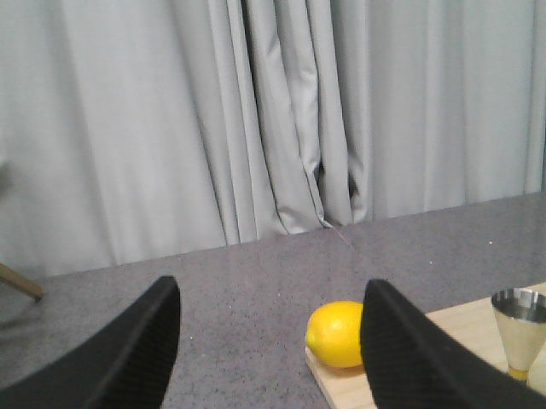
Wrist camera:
Tell me the gap between the fingertips and the jigger at (520,329). Answer in a sentence.
Measured from the fingertips, the jigger at (520,329) is 11.1 inches away.

Tell me whether the lemon at (338,334) is left or right of the end effector. Answer in a sentence.
To reach the lemon at (338,334), the hand has to go right.

How far ahead of your fingertips is the lemon at (338,334), counting only the way the gripper faces? Answer in a sentence.
Moving straight along its axis, the tool tip reaches the level of the lemon at (338,334) after 9.3 inches.

How far above or below the gripper's pointing line does the lemon at (338,334) sit in the in-hand camera? Answer in a sentence.
On the wrist cam picture, the lemon at (338,334) is away from where the fingers aim, vertically, by 8.1 inches down.

